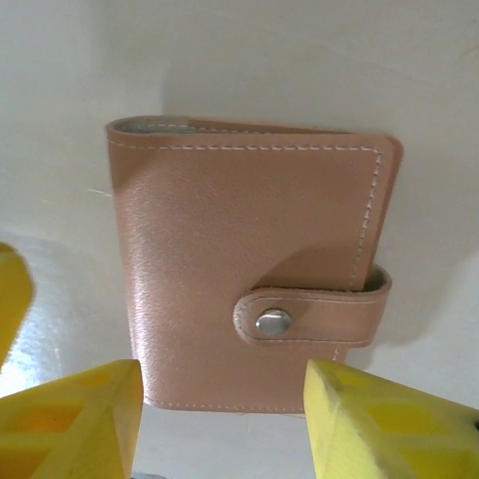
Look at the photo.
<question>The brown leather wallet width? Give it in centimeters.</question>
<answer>8.0cm.</answer>
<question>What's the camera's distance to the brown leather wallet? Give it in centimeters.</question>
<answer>10.9cm.</answer>
